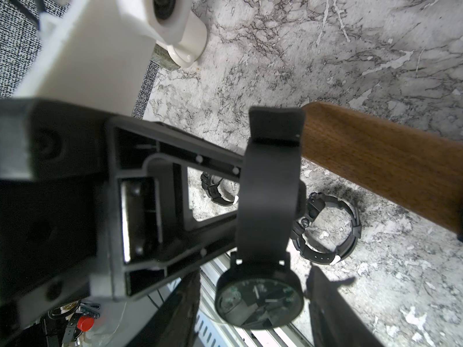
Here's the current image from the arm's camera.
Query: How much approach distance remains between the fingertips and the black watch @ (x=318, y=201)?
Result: Approximately 10.6cm
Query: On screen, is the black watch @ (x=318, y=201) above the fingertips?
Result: Yes
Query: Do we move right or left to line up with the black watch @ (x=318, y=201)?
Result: Right
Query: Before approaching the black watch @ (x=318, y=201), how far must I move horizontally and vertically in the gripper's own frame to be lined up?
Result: Right: 6.6cm / down: 3.2cm
